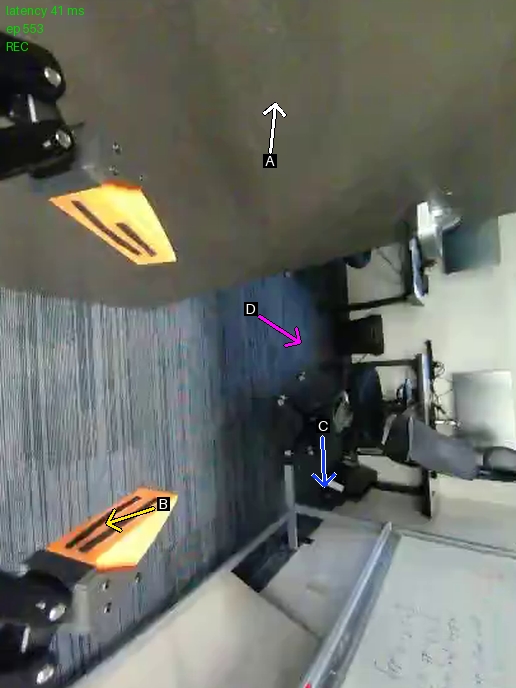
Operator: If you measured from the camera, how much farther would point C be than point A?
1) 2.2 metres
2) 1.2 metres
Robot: 1)
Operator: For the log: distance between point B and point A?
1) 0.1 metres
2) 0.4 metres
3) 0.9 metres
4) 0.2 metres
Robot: 2)
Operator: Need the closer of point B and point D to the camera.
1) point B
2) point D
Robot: 1)
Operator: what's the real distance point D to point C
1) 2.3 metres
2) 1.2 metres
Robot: 2)
